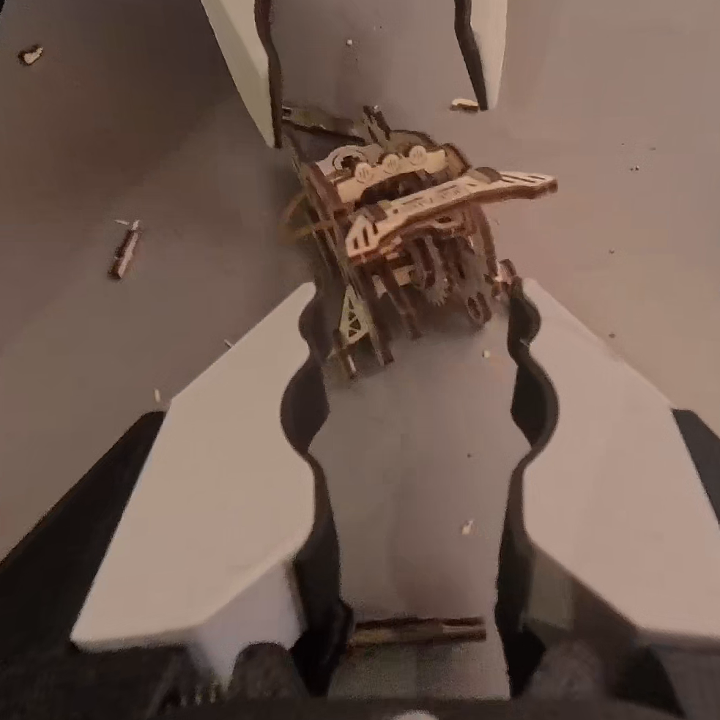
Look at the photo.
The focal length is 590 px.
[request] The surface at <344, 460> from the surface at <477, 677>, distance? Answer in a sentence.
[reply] The vector from the surface at <344, 460> to the surface at <477, 677> has a length of 7.4 cm.
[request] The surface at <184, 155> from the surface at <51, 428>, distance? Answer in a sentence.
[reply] The vector from the surface at <184, 155> to the surface at <51, 428> has a length of 11.5 cm.
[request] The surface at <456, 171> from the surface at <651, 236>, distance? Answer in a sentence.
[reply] The vector from the surface at <456, 171> to the surface at <651, 236> has a length of 10.1 cm.
